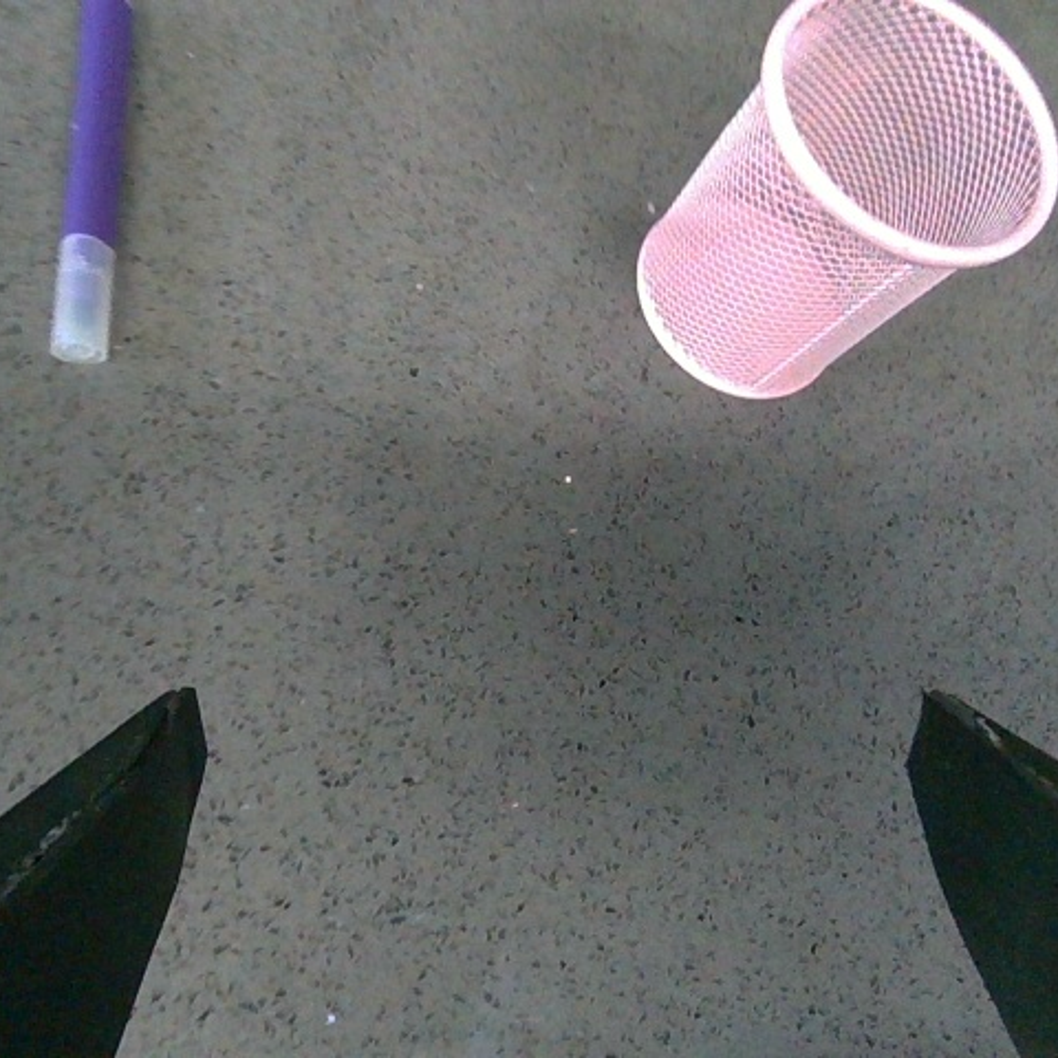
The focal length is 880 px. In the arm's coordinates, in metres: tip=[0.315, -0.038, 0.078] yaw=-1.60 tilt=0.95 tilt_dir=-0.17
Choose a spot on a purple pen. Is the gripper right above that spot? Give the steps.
Purple pen: pixel (104, 38)
Spot straight below the gripper: (378, 838)
Offset right in the picture ≈ -0.107 m
Offset up in the picture ≈ 0.236 m
Picture right, in the arm's axes = (cos(yaw), sin(yaw)) = (cos(-1.60), sin(-1.60)) = (-0.029, -1.000)
Picture up, in the arm's axes = (-sin(yaw), cos(yaw)) = (1.000, -0.029)
Move = offset right × picture right + offset up × picture up = -0.107 × (-0.029, -1.000) + 0.236 × (1.000, -0.029) = (0.239, 0.100) m
Target = tip + move = (0.315, -0.038) + (0.239, 0.100) = (0.554, 0.062) m
Length of the move = √(0.239² + 0.100²) = 0.259 m
Lined up (within 0.02 m)? 0.259 ≥ 0.02, so no
